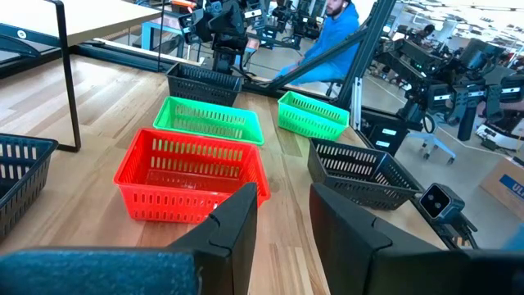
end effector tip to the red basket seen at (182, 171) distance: 0.29 m
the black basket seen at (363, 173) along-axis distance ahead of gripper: 0.35 m
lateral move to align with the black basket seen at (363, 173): Right 0.17 m
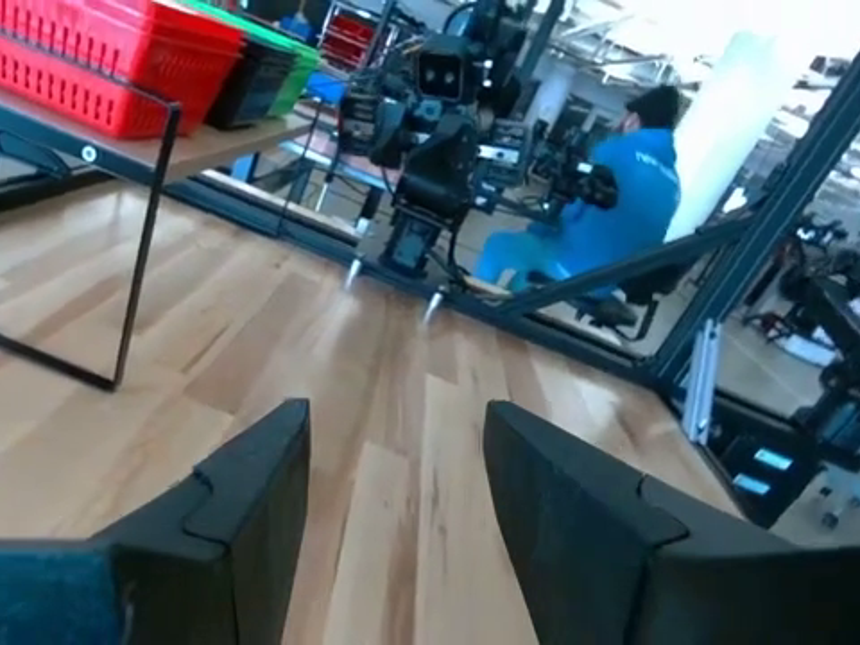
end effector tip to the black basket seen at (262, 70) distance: 0.40 m
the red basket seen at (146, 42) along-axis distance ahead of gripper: 0.21 m
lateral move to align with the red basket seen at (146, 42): Left 0.11 m
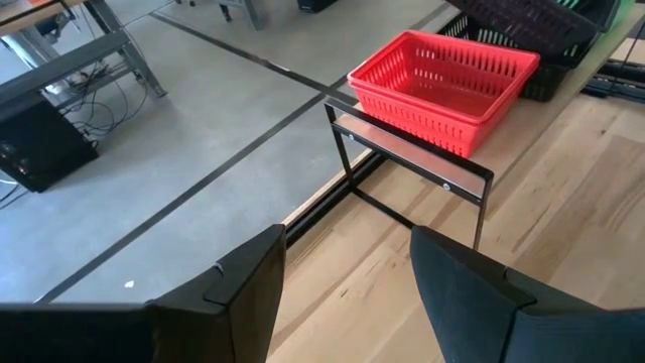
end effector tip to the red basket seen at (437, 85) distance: 0.38 m
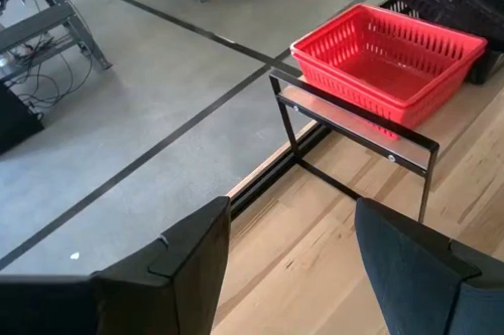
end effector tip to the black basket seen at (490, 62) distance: 0.33 m
